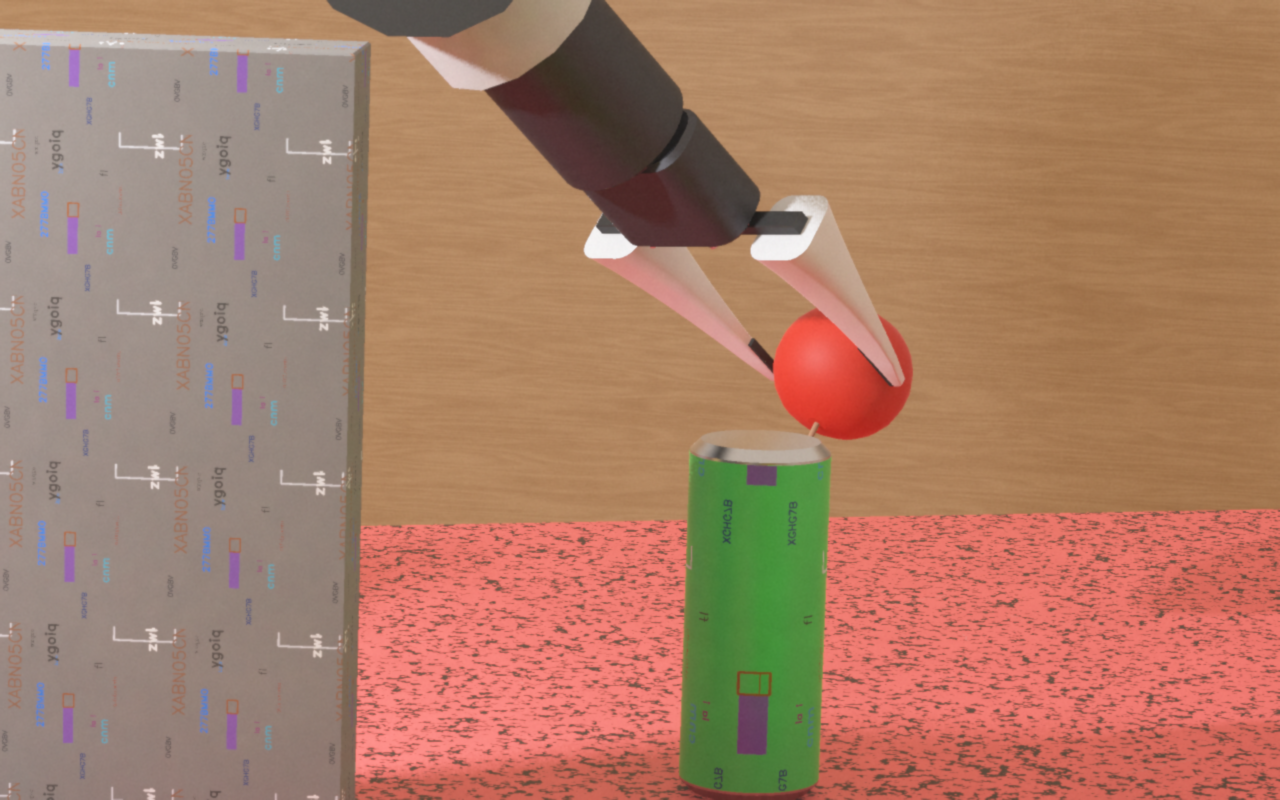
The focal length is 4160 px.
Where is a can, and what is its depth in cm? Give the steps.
Position in the image: (754, 614)
Edge pixels: (684, 613), (824, 617)
Size in the image = sqrt((824 - 684)^2 + (617 - 613)^2) = 140 px
Actual size: about 5.3 cm
Depth = focal length * actual size / size in the image = 4160 * 5.3 / 140 = 157.5 cm
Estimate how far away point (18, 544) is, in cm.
138.4
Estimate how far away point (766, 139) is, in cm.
397.7
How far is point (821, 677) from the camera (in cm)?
156.3
